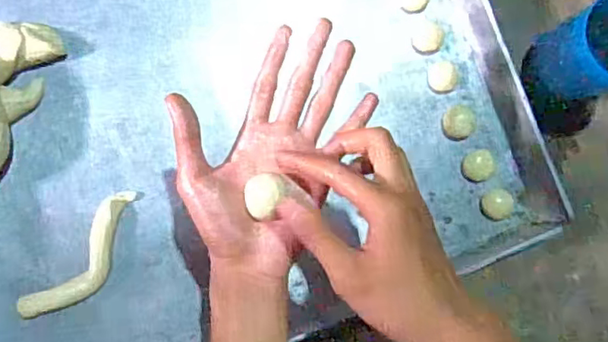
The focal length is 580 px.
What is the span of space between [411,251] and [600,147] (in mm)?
327

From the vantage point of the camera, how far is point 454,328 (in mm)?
350

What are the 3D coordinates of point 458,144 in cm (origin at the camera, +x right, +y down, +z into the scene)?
(15.0, -2.7, 56.5)

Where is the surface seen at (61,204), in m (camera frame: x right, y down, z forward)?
(-0.217, 0.029, 0.523)

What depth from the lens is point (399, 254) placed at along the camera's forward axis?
35.3 centimetres

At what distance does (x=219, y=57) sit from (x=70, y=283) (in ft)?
0.80

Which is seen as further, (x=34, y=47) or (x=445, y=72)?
(x=445, y=72)

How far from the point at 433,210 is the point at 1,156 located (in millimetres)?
393

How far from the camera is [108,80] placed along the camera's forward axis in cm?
52.9

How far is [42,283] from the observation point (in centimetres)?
51.2

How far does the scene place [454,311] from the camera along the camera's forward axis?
0.35 m

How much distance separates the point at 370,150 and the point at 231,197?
3.94 inches

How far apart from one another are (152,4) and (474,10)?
0.31 metres

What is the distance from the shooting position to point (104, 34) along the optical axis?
0.53 metres

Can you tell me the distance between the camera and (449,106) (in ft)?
1.85

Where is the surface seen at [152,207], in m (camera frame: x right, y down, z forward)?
(-0.138, 0.032, 0.532)

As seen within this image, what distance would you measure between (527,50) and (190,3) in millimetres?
332

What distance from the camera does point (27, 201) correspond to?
52.0 centimetres

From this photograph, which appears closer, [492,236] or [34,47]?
[34,47]

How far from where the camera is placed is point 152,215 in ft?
1.75
